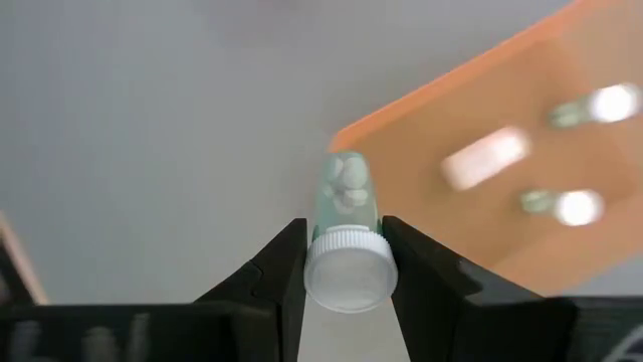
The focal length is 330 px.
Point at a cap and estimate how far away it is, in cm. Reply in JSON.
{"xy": [352, 270], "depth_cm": 9.4}
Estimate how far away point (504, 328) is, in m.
0.046
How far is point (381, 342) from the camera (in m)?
0.316
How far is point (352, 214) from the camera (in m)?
0.109
